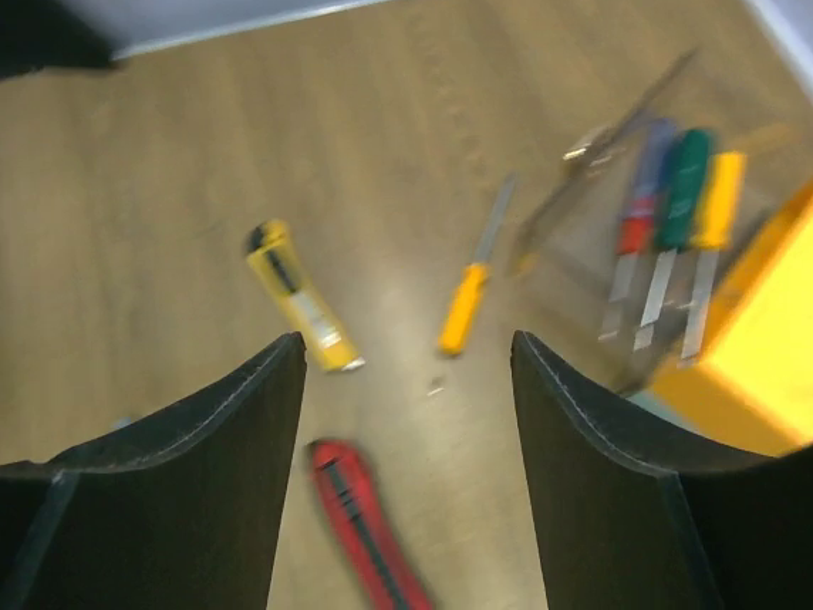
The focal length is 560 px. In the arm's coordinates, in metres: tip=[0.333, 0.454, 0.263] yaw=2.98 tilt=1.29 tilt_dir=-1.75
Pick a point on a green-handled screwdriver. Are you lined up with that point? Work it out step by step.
Green-handled screwdriver: at (690, 155)
Where the gripper would land, going straight down: (405, 450)
Offset right in the picture: about 0.179 m
Offset up in the picture: about 0.165 m
Picture right, in the arm's axes = (cos(yaw), sin(yaw)) = (cos(2.98), sin(2.98)) = (-0.987, 0.161)
Picture up, in the arm's axes = (-sin(yaw), cos(yaw)) = (-0.161, -0.987)
Move = offset right * picture right + offset up * picture up = 0.179 * (-0.987, 0.161) + 0.165 * (-0.161, -0.987) = (-0.203, -0.134) m
New position = tip + move = (0.333, 0.454) + (-0.203, -0.134) = (0.130, 0.320) m
Distance to move = sqrt((-0.203)^2 + (-0.134)^2) = 0.243 m
Lined up (within 0.02 m)? 0.243 >= 0.02, so no
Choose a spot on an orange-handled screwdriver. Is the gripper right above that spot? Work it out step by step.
Orange-handled screwdriver: at (469, 293)
Where the gripper would land, going straight down: (405, 450)
Offset right in the picture: about 0.046 m
Offset up in the picture: about 0.109 m
Picture right, in the arm's axes = (cos(yaw), sin(yaw)) = (cos(2.98), sin(2.98)) = (-0.987, 0.161)
Picture up, in the arm's axes = (-sin(yaw), cos(yaw)) = (-0.161, -0.987)
Move = offset right * picture right + offset up * picture up = 0.046 * (-0.987, 0.161) + 0.109 * (-0.161, -0.987) = (-0.063, -0.100) m
New position = tip + move = (0.333, 0.454) + (-0.063, -0.100) = (0.270, 0.354) m
Distance to move = sqrt((-0.063)^2 + (-0.100)^2) = 0.118 m
Lined up (within 0.02 m)? 0.118 >= 0.02, so no
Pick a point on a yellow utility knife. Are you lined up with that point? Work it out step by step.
Yellow utility knife: at (273, 260)
Where the gripper would land, going straight down: (405, 450)
Offset right in the picture: about -0.101 m
Offset up in the picture: about 0.137 m
Picture right, in the arm's axes = (cos(yaw), sin(yaw)) = (cos(2.98), sin(2.98)) = (-0.987, 0.161)
Picture up, in the arm's axes = (-sin(yaw), cos(yaw)) = (-0.161, -0.987)
Move = offset right * picture right + offset up * picture up = -0.101 * (-0.987, 0.161) + 0.137 * (-0.161, -0.987) = (0.078, -0.151) m
New position = tip + move = (0.333, 0.454) + (0.078, -0.151) = (0.411, 0.303) m
Distance to move = sqrt(0.078^2 + (-0.151)^2) = 0.170 m
Lined up (within 0.02 m)? 0.170 >= 0.02, so no
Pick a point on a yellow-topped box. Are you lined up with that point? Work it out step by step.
Yellow-topped box: at (785, 376)
Where the gripper would land, going straight down: (405, 450)
Offset right in the picture: about 0.171 m
Offset up in the picture: about 0.014 m
Picture right, in the arm's axes = (cos(yaw), sin(yaw)) = (cos(2.98), sin(2.98)) = (-0.987, 0.161)
Picture up, in the arm's axes = (-sin(yaw), cos(yaw)) = (-0.161, -0.987)
Move = offset right * picture right + offset up * picture up = 0.171 * (-0.987, 0.161) + 0.014 * (-0.161, -0.987) = (-0.171, 0.014) m
New position = tip + move = (0.333, 0.454) + (-0.171, 0.014) = (0.162, 0.468) m
Distance to move = sqrt((-0.171)^2 + 0.014^2) = 0.172 m
Lined up (within 0.02 m)? 0.172 >= 0.02, so no
